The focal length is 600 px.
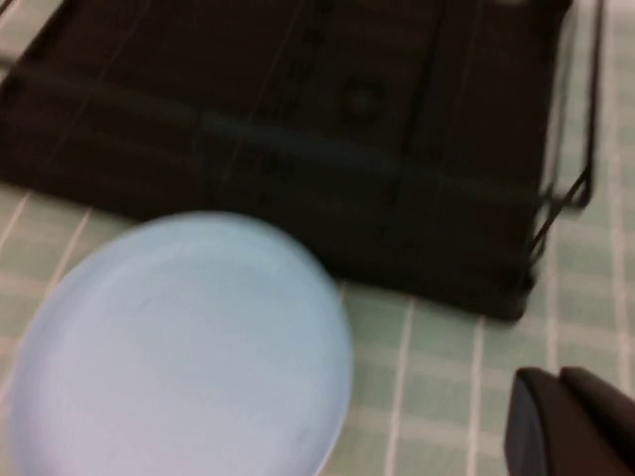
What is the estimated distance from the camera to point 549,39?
0.519m

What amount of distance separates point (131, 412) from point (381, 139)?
26.0 centimetres

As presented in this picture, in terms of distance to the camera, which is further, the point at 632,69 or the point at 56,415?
the point at 632,69

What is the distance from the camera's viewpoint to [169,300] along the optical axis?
1.213 feet

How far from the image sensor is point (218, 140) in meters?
0.452

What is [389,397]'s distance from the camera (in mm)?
361

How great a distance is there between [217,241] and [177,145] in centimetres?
10.3

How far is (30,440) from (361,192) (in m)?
0.259

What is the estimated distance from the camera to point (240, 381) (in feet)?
1.153

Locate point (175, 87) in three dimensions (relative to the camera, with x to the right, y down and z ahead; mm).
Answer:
(-106, -124, 474)

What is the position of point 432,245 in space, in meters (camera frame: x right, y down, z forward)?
(0.084, 0.000, 0.410)

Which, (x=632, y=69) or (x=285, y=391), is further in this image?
(x=632, y=69)

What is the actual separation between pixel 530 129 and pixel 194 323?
29.6 centimetres

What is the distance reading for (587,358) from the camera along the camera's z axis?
0.389 metres

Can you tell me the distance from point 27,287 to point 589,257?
0.384m

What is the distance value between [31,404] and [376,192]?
258 mm

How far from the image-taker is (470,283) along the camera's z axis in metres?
0.397

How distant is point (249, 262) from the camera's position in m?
0.382

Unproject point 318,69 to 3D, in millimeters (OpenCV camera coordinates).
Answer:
(8, -142, 485)

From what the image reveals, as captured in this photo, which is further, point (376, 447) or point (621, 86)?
point (621, 86)

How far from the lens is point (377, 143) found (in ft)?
1.486
